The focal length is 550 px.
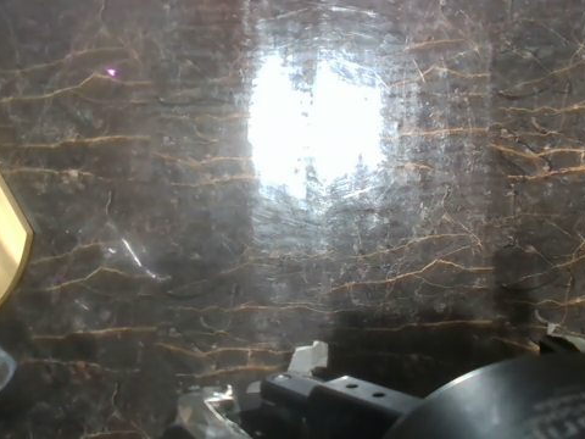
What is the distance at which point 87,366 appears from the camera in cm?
44.2

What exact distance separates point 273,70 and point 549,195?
0.757ft

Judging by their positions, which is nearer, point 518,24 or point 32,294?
point 518,24

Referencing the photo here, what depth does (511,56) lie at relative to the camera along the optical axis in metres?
0.408

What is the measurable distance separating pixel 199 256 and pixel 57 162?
0.129 m

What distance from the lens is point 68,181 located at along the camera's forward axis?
43.9cm

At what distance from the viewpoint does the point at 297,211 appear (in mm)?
425

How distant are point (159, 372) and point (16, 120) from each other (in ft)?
0.729

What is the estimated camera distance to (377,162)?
41.9cm

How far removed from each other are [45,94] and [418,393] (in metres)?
0.367

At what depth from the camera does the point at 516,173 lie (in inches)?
16.14

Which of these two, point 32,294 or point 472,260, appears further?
point 32,294

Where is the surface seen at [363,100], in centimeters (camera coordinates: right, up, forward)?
(5.4, 9.1, 41.9)

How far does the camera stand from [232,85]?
0.427 m

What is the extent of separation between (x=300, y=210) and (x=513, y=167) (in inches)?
6.54

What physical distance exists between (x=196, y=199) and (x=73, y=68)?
136 mm

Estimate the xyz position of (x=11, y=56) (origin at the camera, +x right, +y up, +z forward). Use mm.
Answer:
(-214, 124, 442)

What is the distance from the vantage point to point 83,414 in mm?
443

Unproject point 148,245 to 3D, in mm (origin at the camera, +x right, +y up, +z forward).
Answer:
(-111, -20, 435)

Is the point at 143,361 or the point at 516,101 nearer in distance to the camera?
the point at 516,101

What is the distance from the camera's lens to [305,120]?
42.3 centimetres
